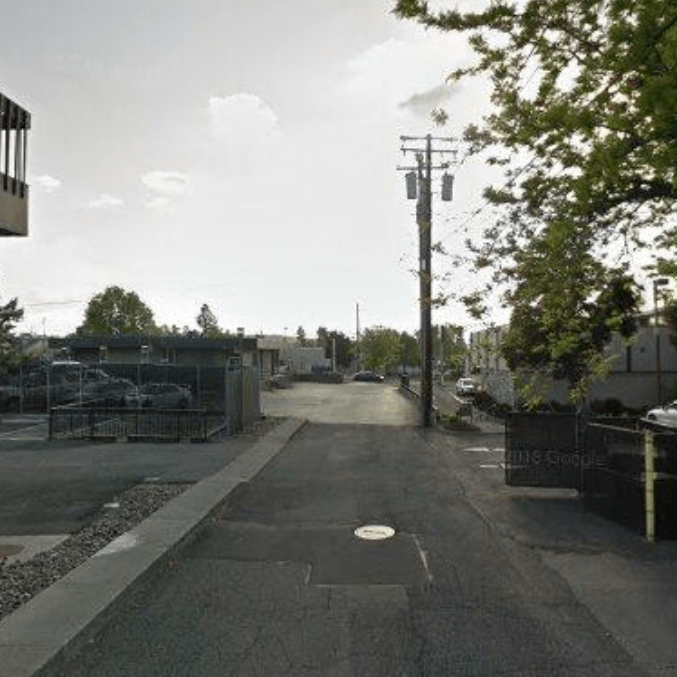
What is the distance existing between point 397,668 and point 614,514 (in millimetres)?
6248

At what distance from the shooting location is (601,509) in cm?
998

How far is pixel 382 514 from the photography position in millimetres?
9981

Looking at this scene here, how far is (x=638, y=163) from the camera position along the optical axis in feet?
23.2

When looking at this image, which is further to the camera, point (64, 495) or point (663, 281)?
point (64, 495)

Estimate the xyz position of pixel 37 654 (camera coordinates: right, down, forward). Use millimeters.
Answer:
(-2335, 2462, 4687)

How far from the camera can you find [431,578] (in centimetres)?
694

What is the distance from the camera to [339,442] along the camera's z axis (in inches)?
770

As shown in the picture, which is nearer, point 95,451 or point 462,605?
point 462,605

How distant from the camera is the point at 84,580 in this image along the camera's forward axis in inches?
255

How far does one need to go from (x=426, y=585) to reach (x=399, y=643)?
155 centimetres

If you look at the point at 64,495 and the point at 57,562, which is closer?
the point at 57,562

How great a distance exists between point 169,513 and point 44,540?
1779 mm

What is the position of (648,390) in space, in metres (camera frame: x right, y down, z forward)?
(17.74, 3.00, 33.96)

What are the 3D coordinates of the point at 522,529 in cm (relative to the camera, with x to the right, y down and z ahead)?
(285, 297, 919)

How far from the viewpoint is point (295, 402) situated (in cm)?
3829

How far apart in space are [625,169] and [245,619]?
6.50 meters

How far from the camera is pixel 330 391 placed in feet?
171

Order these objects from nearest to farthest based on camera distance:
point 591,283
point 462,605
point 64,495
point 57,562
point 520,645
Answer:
point 520,645
point 462,605
point 57,562
point 591,283
point 64,495

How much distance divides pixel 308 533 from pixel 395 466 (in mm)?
6445

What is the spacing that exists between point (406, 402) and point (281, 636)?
33886mm

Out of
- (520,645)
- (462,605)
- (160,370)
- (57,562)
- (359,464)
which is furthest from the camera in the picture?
(160,370)

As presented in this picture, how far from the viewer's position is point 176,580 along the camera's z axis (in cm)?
684
